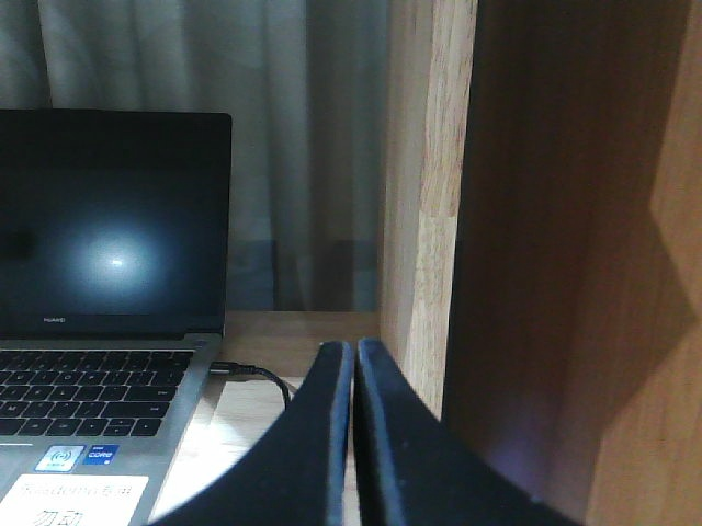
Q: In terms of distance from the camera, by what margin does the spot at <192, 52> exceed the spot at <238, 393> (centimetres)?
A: Around 12.2 centimeters
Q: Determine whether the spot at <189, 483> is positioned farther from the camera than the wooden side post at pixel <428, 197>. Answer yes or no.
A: Yes
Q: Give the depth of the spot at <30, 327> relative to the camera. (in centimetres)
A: Around 50.3 centimeters
